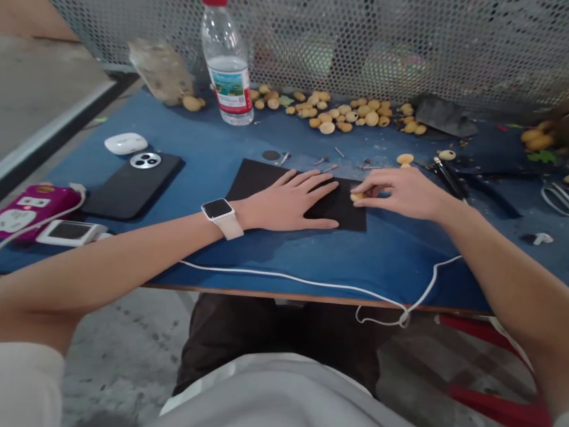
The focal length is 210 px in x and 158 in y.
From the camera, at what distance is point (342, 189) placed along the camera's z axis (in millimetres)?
358

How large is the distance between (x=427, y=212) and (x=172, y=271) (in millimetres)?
346

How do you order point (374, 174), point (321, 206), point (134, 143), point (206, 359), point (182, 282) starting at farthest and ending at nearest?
point (206, 359)
point (134, 143)
point (321, 206)
point (374, 174)
point (182, 282)

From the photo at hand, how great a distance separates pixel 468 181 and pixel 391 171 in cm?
22.1

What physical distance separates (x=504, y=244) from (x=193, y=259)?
38.8 centimetres

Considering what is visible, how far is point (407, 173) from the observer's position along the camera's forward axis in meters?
0.282

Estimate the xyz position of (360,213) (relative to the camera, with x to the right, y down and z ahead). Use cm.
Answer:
(12.3, 0.0, 34.1)

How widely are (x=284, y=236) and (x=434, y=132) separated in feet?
1.550

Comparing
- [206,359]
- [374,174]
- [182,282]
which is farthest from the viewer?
[206,359]

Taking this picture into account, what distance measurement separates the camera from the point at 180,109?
0.469 metres

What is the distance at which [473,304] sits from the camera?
0.273m

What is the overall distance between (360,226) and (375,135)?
29.7cm

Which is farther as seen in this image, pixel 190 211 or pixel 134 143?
pixel 134 143

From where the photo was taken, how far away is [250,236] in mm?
313

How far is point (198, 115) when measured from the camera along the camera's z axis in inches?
18.34

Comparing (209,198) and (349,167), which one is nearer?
(209,198)

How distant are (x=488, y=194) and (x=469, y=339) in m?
1.121

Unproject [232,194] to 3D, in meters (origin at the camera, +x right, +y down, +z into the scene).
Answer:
(-0.086, -0.041, 0.365)

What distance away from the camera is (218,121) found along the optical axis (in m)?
0.458

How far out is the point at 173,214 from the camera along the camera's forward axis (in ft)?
1.087

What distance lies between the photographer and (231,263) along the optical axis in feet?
0.956

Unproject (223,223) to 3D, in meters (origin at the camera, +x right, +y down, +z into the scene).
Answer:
(-0.072, 0.016, 0.259)
